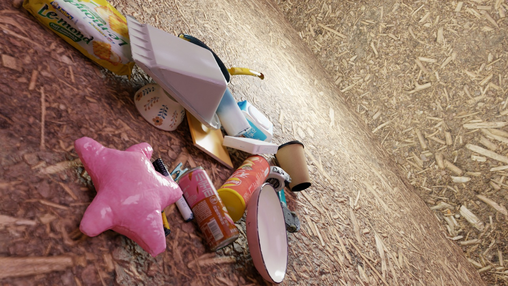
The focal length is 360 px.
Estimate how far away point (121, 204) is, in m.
0.508
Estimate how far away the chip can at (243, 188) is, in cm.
78.8
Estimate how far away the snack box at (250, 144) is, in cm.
91.9
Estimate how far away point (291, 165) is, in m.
1.002
